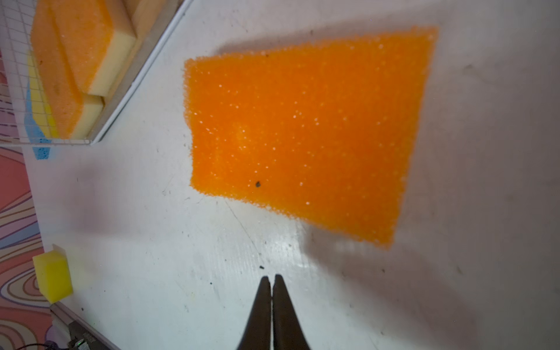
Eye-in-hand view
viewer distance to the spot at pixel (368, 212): 0.091 m.
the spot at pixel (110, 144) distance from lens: 0.219 m.
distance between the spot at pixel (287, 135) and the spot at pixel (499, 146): 0.080 m.
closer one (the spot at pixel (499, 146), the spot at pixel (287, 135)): The spot at pixel (499, 146).
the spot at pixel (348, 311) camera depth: 0.102 m.
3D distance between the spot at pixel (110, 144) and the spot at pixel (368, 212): 0.262 m.
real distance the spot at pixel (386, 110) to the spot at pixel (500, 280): 0.071 m.
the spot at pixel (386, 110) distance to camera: 0.082 m.
